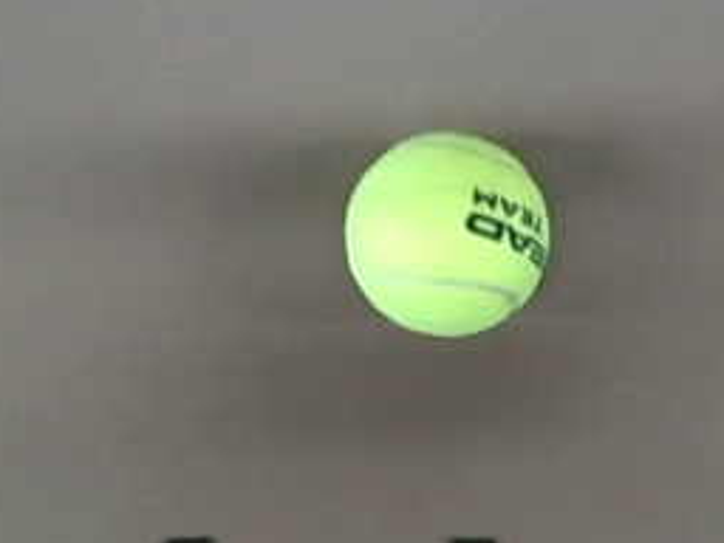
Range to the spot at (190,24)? 14.5 inches
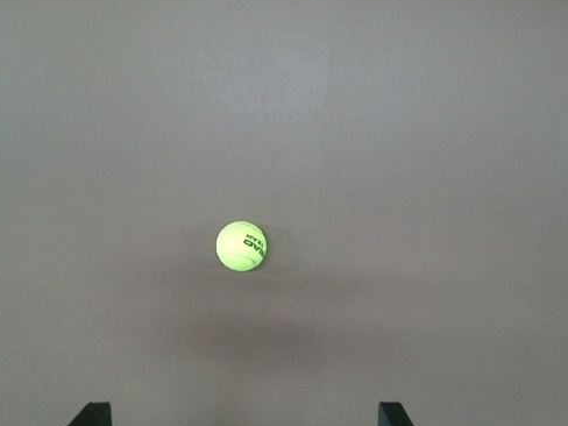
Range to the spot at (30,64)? 23.7 inches
